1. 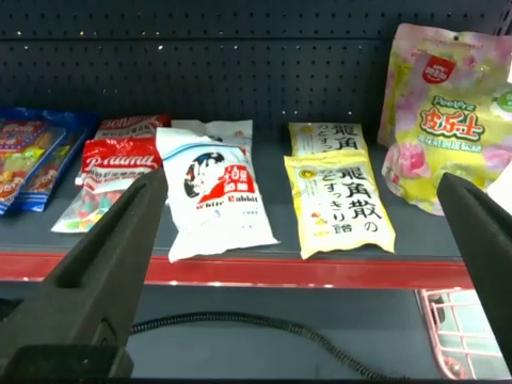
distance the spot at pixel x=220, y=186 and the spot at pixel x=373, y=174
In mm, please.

roughly 240 millimetres

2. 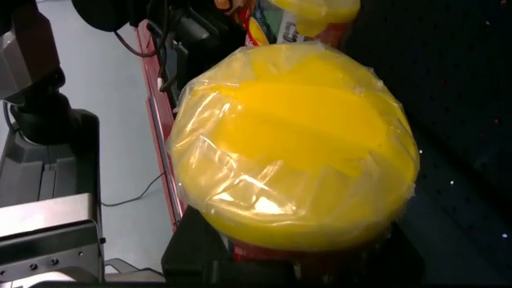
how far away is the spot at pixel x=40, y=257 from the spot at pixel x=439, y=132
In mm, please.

roughly 573 millimetres

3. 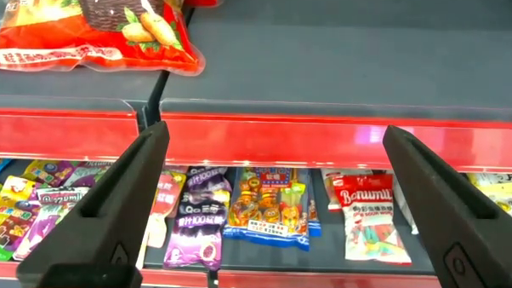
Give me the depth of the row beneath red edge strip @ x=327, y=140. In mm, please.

roughly 202 millimetres

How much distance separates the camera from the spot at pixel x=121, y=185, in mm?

roughly 89 millimetres

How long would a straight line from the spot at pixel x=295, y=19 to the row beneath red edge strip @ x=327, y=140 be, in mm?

roughly 152 millimetres

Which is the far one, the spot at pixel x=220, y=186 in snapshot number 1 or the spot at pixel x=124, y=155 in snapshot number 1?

the spot at pixel x=124, y=155 in snapshot number 1

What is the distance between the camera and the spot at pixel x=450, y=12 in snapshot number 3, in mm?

roughly 301 millimetres

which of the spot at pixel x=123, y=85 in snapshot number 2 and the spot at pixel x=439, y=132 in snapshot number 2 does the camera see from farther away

the spot at pixel x=123, y=85 in snapshot number 2

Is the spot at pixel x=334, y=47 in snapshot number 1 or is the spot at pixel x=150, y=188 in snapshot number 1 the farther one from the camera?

the spot at pixel x=334, y=47 in snapshot number 1

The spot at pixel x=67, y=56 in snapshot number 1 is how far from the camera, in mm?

roughly 571 millimetres

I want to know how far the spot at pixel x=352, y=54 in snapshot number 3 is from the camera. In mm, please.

roughly 245 millimetres

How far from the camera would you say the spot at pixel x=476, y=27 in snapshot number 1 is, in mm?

roughly 488 millimetres

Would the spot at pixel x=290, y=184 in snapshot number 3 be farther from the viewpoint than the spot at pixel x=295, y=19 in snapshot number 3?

yes

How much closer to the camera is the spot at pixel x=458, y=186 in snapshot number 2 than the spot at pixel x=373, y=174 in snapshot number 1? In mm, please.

216 millimetres

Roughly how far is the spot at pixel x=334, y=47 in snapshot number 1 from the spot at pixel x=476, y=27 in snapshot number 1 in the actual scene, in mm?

roughly 202 millimetres

